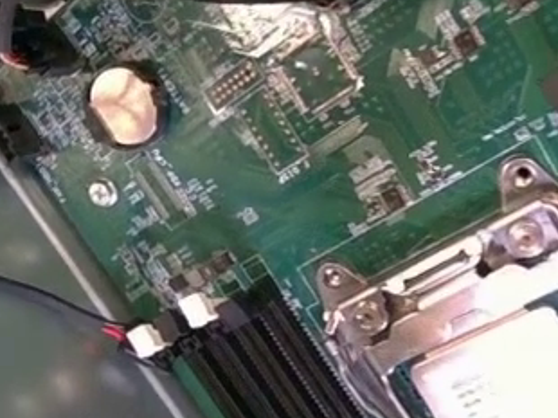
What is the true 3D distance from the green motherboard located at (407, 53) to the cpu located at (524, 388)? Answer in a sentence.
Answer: The distance of the green motherboard located at (407, 53) from the cpu located at (524, 388) is about 3.4 inches.
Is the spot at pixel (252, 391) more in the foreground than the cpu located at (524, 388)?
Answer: No
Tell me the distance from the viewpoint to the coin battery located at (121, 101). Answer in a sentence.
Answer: The estimated depth of the coin battery located at (121, 101) from the camera is 7.6 inches.
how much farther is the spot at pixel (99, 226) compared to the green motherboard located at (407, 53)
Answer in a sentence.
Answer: Seen from the camera, the spot at pixel (99, 226) lies further off than the green motherboard located at (407, 53) by about 2.0 inches.
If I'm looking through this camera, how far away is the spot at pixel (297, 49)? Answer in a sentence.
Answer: The distance from the camera to the spot at pixel (297, 49) comes out to 6.9 inches.
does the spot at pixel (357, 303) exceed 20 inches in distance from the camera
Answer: No
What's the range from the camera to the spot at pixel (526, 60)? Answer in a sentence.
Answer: The spot at pixel (526, 60) appears at a camera distance of 6.0 inches.
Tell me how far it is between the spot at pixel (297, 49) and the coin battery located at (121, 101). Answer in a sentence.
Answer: The spot at pixel (297, 49) and the coin battery located at (121, 101) are 1.9 inches apart.
